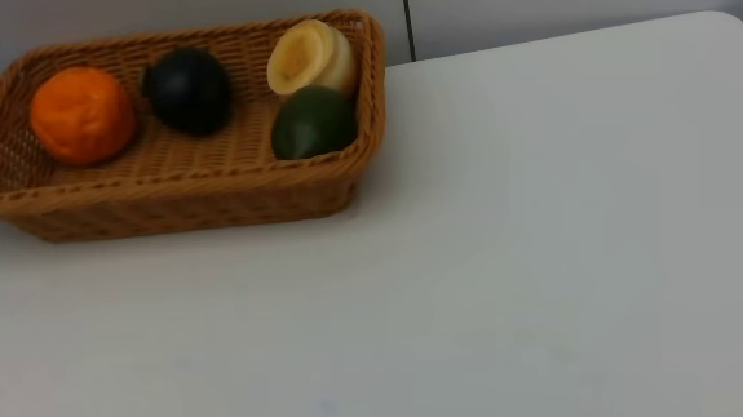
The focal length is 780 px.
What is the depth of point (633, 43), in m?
0.64
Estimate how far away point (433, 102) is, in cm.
62.9
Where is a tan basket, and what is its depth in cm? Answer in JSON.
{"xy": [176, 182], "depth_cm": 49.1}
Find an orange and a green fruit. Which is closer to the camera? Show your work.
Orange: pixel (82, 114), depth ~ 57.4 cm
Green fruit: pixel (314, 124), depth ~ 51.9 cm
Compare the depths: 51.9 < 57.4
Closer to the camera: green fruit
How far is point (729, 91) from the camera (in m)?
0.58
